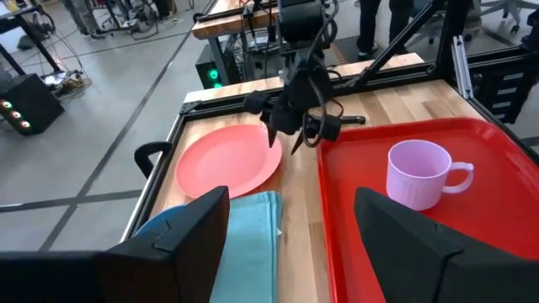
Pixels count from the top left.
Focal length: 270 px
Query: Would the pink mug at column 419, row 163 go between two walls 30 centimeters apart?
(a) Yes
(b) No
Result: a
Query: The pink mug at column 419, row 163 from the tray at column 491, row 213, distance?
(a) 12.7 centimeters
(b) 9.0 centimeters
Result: a
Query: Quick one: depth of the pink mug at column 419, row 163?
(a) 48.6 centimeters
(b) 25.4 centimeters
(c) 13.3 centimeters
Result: a
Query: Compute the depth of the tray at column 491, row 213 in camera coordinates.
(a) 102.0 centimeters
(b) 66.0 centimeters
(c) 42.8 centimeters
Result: c
